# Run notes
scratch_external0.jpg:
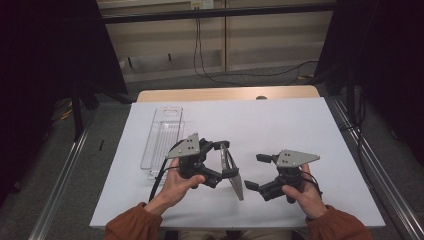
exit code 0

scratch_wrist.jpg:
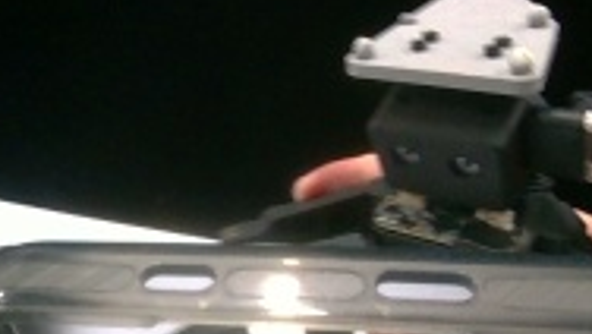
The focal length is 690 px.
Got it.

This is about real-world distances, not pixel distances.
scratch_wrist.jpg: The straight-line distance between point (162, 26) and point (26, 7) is 26 centimetres.
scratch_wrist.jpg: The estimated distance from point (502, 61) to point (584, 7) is 98 centimetres.
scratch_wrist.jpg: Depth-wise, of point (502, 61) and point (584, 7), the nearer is point (502, 61).
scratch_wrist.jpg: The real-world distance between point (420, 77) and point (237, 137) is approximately 105 centimetres.
